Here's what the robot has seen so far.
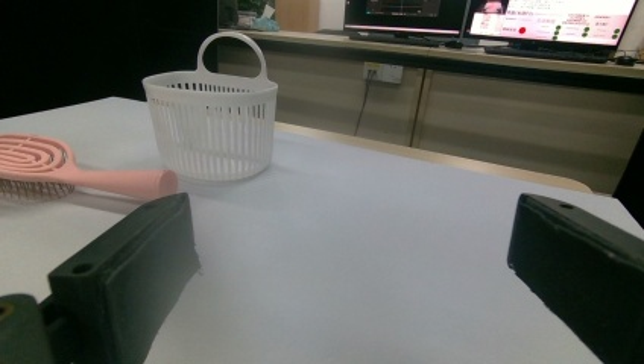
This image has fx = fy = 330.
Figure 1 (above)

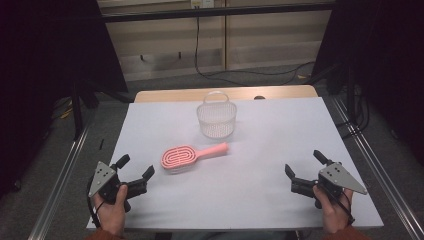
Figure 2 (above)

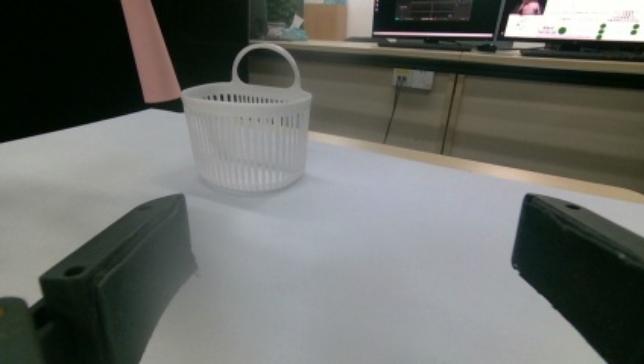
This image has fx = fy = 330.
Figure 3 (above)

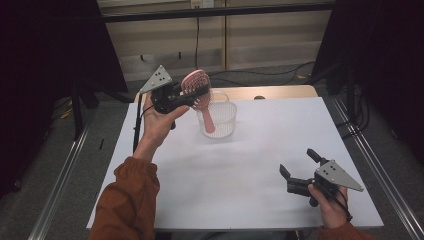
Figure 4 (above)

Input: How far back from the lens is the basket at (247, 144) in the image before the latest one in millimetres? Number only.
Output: 317
